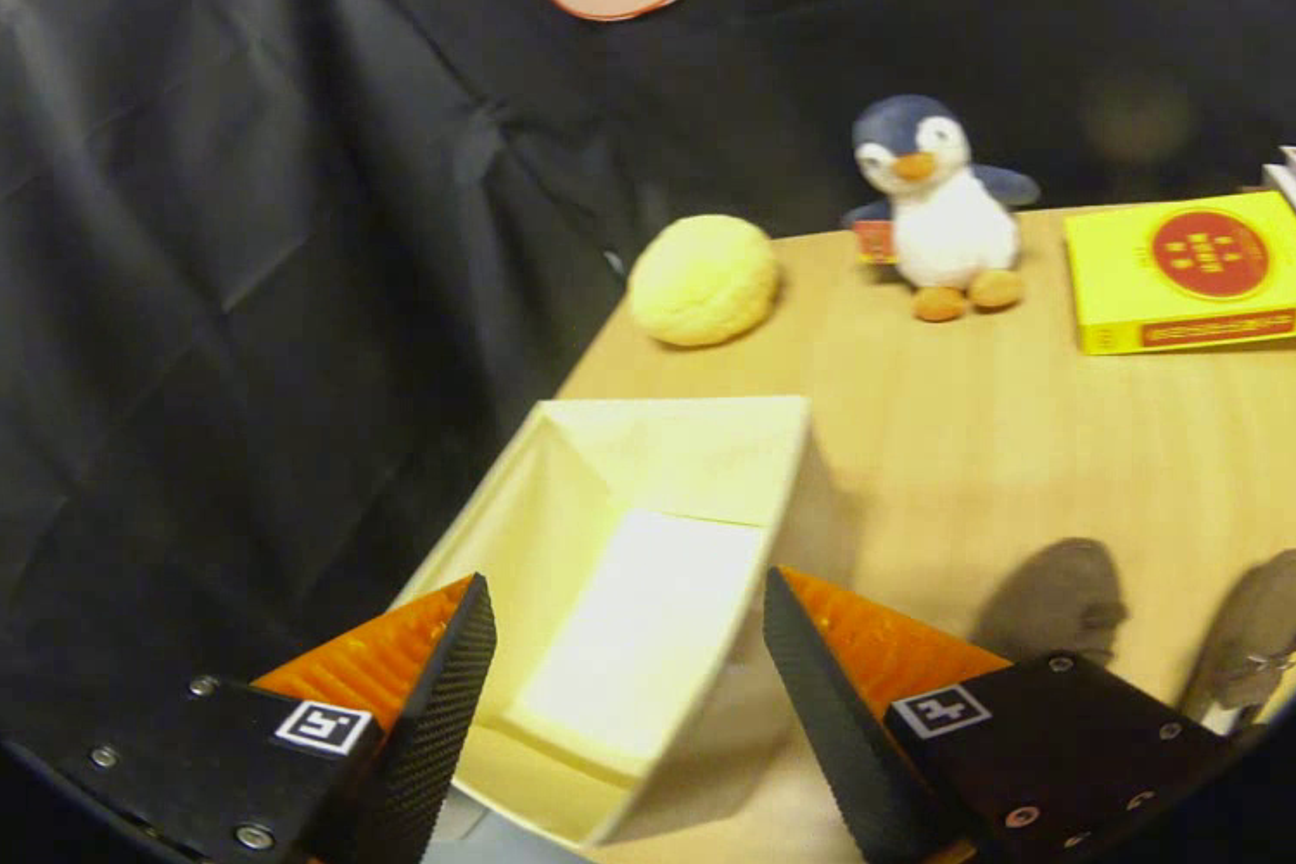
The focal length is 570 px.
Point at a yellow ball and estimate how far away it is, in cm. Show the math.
Pixel: (704, 280)
Endpoints: (628, 281), (781, 281)
Size in pixels = 781 - 628 = 153 px
True size: about 16.3 cm
Depth = focal length * true size / size in pixels = 570 * 16.3 / 153 = 60.7 cm
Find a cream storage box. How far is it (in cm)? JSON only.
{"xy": [641, 571], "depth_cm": 40.7}
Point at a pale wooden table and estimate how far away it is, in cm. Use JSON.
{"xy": [1056, 467], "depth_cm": 30.5}
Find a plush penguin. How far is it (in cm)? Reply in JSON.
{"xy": [944, 208], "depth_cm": 42.4}
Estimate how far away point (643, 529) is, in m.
0.435
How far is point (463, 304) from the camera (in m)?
1.002
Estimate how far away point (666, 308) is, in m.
0.579
